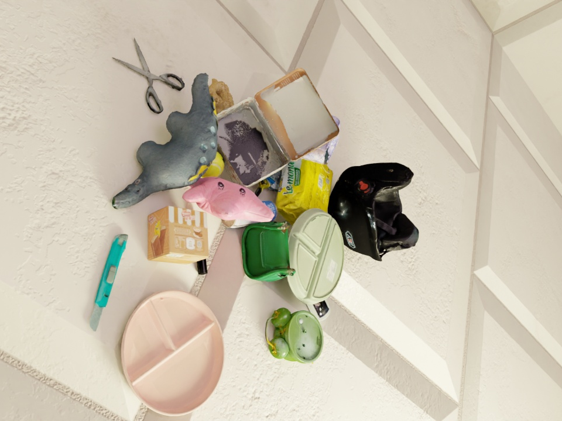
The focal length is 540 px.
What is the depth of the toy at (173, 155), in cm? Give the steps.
Opposite edges: (208, 87), (112, 206)
Actual size ~ 31.0 cm
Apparent size = sqrt((208 - 112)**2 + (206 - 87)**2) = 153 px
Distance = focal length * actual size / apparent size = 540 * 31.0 / 153 = 109.4 cm
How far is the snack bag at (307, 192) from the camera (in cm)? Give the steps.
Opposite edges: (291, 161), (291, 225)
Actual size ~ 16.0 cm
Apparent size = 225 - 161 = 64 px
Distance = focal length * actual size / apparent size = 540 * 16.0 / 64 = 135.0 cm
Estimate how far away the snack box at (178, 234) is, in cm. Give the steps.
Opposite edges: (147, 234), (207, 234)
Actual size ~ 11.9 cm
Apparent size = 207 - 147 = 60 px
Distance = focal length * actual size / apparent size = 540 * 11.9 / 60 = 107.1 cm
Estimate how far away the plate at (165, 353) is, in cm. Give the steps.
Opposite edges: (172, 290), (172, 416)
Actual size ~ 23.6 cm
Apparent size = 416 - 290 = 126 px
Distance = focal length * actual size / apparent size = 540 * 23.6 / 126 = 101.1 cm
